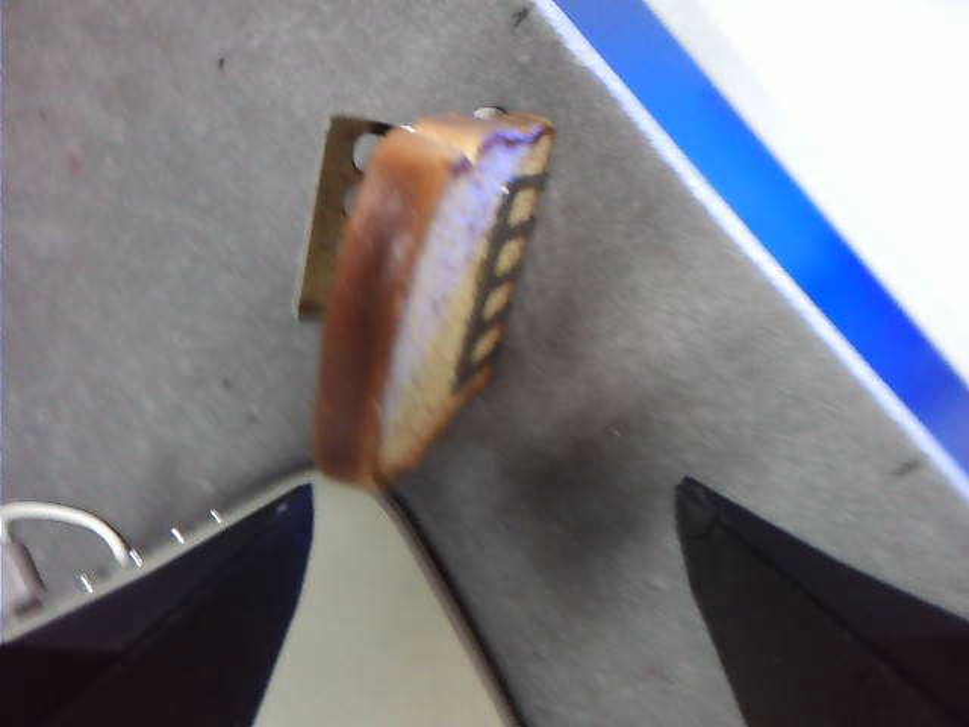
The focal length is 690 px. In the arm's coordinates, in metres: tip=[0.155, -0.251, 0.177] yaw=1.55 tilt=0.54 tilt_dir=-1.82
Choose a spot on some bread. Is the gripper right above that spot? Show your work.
Bread: pixel (439, 226)
Going straight down, the gripper lands at: (720, 349)
Gap right in the image ~ -0.043 m
Gap up in the image ~ 0.051 m
Image right, in the arm's axes = (cos(yaw), sin(yaw)) = (cos(1.55), sin(1.55)) = (0.021, 1.000)
Image up, in the arm's axes = (-sin(yaw), cos(yaw)) = (-1.000, 0.021)
Move = gap right * image right + gap up * image up = -0.043 * (0.021, 1.000) + 0.051 * (-1.000, 0.021) = (-0.052, -0.042) m
New position = tip + move = (0.155, -0.251) + (-0.052, -0.042) = (0.103, -0.293) m
Length of the move = sqrt((-0.052)**2 + (-0.042)**2) = 0.067 m
Lined up (within 0.02 m)? 0.067 >= 0.02, so no
